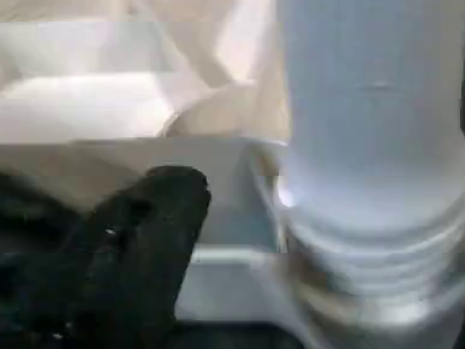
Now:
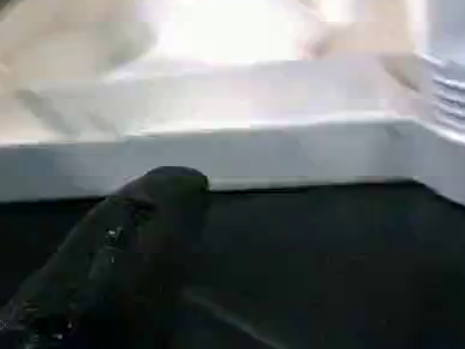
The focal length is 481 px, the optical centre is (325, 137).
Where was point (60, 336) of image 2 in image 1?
on the gripper
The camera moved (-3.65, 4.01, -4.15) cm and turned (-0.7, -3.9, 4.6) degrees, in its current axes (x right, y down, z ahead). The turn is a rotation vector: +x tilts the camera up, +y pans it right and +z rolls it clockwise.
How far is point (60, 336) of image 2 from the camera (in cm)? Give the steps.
In image 1: it moves with the camera, so can't triangulate
Estimated depth ≈ 6.2 cm
